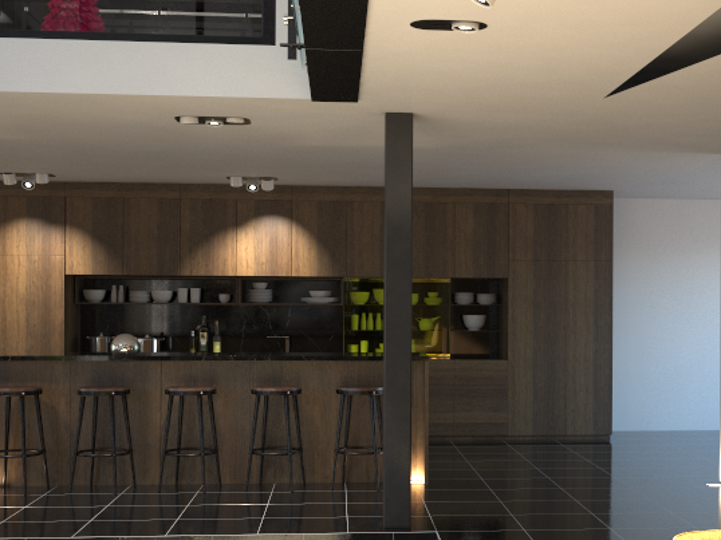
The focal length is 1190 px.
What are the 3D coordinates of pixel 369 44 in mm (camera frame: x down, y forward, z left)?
(-1079, 5755, -46)

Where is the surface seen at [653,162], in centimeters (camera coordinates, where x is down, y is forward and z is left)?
(-93, 1018, -254)

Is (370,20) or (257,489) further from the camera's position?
(257,489)

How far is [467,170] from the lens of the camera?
1102 centimetres

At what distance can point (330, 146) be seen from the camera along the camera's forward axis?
373 inches

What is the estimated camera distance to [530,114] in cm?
772

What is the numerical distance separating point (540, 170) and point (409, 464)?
13.6 feet

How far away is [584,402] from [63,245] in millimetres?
5692

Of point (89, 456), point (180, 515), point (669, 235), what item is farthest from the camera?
point (669, 235)

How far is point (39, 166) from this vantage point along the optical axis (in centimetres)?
1124

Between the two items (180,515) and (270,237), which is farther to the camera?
(270,237)

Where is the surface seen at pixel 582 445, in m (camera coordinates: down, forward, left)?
(1.81, 12.08, -2.29)

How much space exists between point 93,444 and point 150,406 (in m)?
0.52

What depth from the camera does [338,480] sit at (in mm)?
9660

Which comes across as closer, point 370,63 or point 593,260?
point 370,63

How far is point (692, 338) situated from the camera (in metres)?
13.5

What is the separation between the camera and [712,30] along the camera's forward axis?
6610 millimetres

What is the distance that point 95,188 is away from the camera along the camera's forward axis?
495 inches

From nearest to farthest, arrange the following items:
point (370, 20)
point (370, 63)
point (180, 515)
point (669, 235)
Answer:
1. point (370, 20)
2. point (370, 63)
3. point (180, 515)
4. point (669, 235)

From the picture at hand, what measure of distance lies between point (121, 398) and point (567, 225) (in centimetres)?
531

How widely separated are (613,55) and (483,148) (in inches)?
140

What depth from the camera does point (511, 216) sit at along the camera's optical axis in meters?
12.6

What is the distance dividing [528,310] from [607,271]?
960mm
